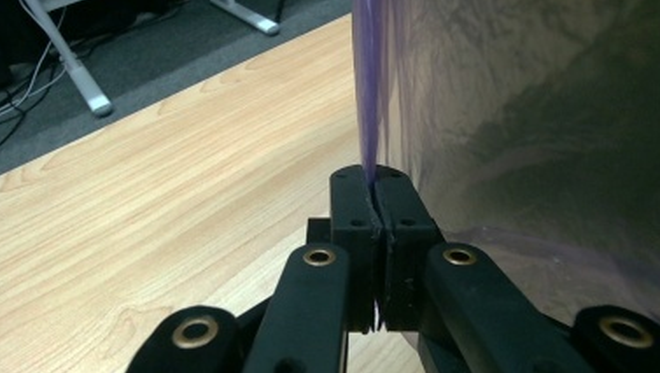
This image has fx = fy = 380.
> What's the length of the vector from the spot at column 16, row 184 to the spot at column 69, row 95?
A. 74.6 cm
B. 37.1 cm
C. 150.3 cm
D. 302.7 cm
C. 150.3 cm
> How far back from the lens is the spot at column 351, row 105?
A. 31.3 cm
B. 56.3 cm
A. 31.3 cm
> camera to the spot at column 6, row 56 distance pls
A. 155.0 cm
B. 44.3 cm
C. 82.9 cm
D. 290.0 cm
A. 155.0 cm
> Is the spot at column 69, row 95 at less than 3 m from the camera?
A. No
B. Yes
B. Yes
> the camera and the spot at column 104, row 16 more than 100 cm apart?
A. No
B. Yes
B. Yes
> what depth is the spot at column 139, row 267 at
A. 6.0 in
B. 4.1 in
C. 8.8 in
C. 8.8 in
